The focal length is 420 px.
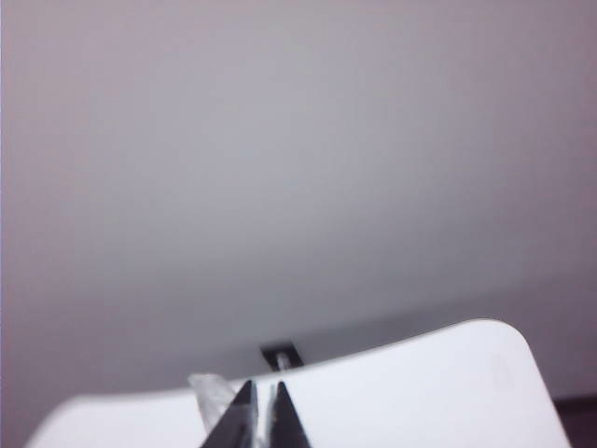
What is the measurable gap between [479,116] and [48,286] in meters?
1.004

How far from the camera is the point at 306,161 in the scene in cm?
78.3

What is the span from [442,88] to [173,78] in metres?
0.447

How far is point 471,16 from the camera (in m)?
0.637

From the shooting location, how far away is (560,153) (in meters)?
0.736

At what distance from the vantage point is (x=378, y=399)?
0.500 m

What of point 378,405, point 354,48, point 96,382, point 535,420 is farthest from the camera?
point 96,382

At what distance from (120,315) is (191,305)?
7.48 inches

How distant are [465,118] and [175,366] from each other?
94.4 cm

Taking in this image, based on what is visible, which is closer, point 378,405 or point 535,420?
point 535,420

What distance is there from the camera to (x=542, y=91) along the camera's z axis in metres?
0.684

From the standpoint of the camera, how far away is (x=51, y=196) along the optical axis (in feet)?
2.850

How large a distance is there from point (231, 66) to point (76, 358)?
3.042ft

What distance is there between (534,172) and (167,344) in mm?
931

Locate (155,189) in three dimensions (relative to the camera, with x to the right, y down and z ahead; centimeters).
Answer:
(-29.4, -6.7, 84.0)

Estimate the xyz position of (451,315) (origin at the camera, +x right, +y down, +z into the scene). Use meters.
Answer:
(0.334, 0.209, 0.965)

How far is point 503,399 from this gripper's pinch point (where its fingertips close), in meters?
0.430

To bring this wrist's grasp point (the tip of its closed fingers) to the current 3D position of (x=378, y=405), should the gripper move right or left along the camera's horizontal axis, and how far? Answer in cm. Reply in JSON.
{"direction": "right", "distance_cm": 9.5}

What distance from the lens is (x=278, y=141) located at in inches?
30.15

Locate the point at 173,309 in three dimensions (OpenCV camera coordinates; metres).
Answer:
(-0.316, 0.210, 1.028)

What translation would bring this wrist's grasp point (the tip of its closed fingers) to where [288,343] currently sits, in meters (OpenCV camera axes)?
(-0.029, 0.265, 0.971)

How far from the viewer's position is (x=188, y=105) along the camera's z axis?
0.743 meters

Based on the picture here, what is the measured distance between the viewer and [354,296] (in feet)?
3.141

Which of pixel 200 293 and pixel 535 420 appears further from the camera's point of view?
pixel 200 293

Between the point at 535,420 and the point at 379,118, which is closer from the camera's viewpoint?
the point at 535,420

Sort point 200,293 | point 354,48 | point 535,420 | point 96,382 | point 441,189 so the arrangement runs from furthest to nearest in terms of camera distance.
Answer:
point 96,382 > point 200,293 > point 441,189 > point 354,48 > point 535,420

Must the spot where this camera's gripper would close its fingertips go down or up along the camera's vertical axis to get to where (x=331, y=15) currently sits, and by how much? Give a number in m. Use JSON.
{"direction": "up", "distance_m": 0.354}
